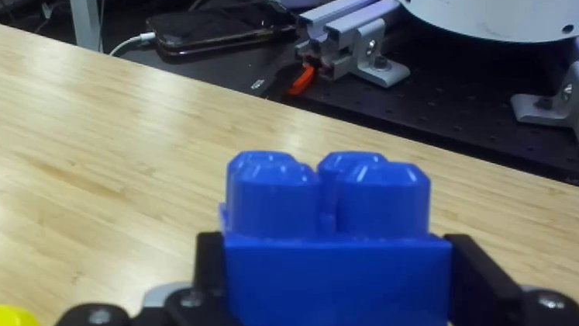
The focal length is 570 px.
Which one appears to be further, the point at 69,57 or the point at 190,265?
the point at 69,57

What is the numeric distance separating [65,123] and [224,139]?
95mm

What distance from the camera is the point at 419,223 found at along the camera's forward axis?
0.159m

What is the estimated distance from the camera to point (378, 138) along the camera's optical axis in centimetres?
34.3

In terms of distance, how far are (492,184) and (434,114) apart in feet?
0.503

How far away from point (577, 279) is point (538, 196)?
0.193 ft

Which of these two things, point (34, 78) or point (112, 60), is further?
point (112, 60)

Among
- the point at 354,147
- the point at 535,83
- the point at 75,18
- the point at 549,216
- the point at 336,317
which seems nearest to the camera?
the point at 336,317

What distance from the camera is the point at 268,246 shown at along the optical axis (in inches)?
5.73

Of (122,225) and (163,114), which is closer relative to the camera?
(122,225)

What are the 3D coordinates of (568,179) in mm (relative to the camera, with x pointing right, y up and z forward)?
(188, -12, 409)

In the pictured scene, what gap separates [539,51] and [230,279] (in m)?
0.446

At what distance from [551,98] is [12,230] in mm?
400

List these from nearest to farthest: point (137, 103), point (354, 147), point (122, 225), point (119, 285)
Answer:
point (119, 285)
point (122, 225)
point (354, 147)
point (137, 103)

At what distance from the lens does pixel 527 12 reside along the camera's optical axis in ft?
1.473

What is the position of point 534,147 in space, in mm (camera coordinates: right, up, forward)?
(172, 11, 425)

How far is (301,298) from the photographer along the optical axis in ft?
0.486

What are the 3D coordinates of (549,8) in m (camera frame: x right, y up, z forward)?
(0.191, 0.113, 0.450)

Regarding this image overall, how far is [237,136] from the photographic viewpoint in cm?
33.1

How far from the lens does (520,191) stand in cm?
30.8

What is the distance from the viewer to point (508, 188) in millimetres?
309

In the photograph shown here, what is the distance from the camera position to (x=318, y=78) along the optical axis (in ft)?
1.599

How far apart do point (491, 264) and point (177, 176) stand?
18.4 centimetres
